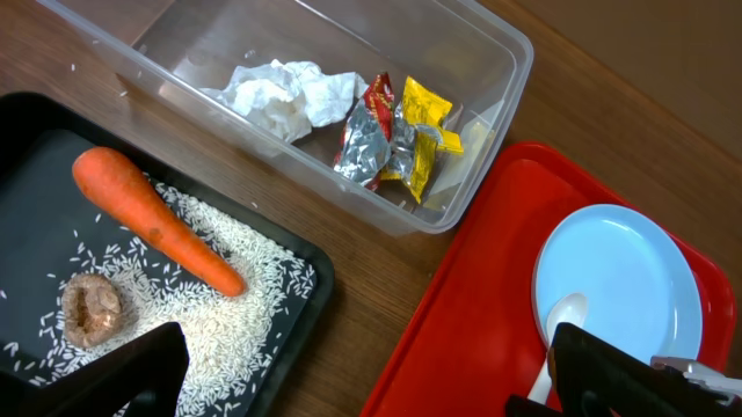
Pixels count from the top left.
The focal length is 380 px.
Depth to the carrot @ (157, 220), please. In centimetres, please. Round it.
27 cm

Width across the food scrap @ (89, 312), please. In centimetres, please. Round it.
4 cm

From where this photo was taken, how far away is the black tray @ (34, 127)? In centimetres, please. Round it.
29 cm

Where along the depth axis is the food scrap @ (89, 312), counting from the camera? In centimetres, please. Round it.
26 cm

